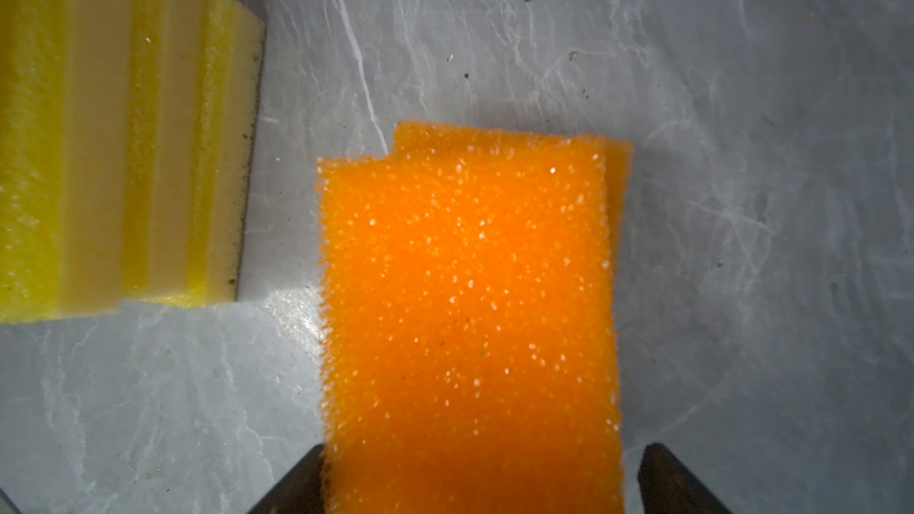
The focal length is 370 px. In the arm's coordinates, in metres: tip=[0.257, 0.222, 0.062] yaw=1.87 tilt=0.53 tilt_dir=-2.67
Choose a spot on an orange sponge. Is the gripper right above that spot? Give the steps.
Orange sponge: pixel (431, 467)
Going straight down, the gripper lands at: (511, 402)
Gap right in the picture ≈ -0.014 m
Gap up in the picture ≈ 0.005 m (measured parallel to the ground, though from here the point appears below the landing spot)
Picture right, in the arm's axes = (cos(yaw), sin(yaw)) = (cos(1.87), sin(1.87)) = (-0.295, 0.956)
Picture up, in the arm's axes = (-sin(yaw), cos(yaw)) = (-0.956, -0.295)
Move = gap right · picture right + gap up · picture up = -0.014 · (-0.295, 0.956) + 0.005 · (-0.956, -0.295) = (-0.001, -0.015) m
Goal = tip + move = (0.257, 0.222) + (-0.001, -0.015) = (0.256, 0.207) m
Length of the move = √((-0.001)² + (-0.015)²) = 0.015 m
Lined up (within 0.02 m)? 0.015 < 0.02, so yes
